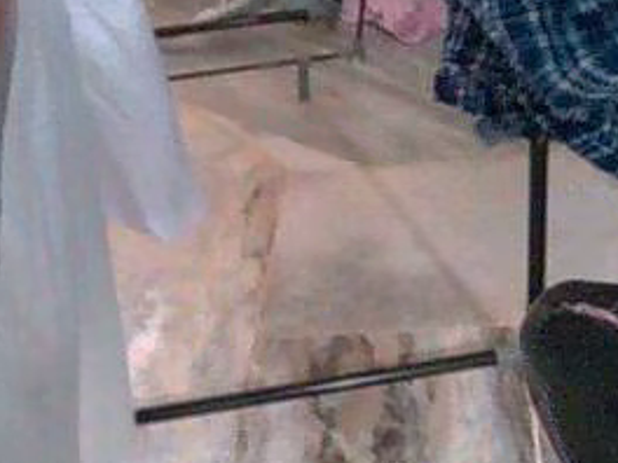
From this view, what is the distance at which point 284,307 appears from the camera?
111.6cm

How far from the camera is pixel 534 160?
978 mm

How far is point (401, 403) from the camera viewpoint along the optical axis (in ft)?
3.35

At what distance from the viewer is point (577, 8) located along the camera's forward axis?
13.87 inches

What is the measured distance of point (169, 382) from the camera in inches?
40.33

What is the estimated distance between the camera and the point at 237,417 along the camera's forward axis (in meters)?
0.99

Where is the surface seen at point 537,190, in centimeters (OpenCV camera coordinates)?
(22.6, -4.0, 98.4)

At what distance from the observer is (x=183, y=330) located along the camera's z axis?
1.08 metres

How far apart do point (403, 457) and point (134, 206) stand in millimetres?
515

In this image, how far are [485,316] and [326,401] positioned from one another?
0.23 m

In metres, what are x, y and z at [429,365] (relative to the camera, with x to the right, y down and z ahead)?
(0.129, 0.147, 1.045)

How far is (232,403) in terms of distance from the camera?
3.259ft

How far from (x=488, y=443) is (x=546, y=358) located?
92.1cm

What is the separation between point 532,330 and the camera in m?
0.11

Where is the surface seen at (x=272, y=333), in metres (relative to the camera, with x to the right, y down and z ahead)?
(-0.043, 0.117, 1.084)
